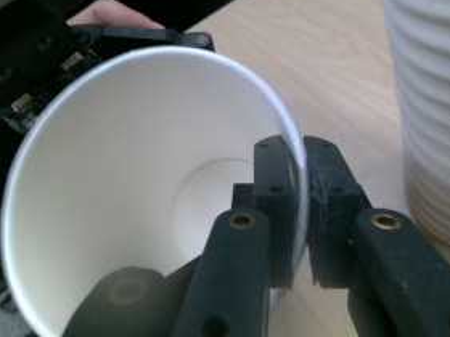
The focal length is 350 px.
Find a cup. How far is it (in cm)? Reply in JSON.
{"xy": [132, 159], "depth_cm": 16.2}
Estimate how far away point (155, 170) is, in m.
0.170
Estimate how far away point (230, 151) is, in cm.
17.4
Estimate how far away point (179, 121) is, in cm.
16.0
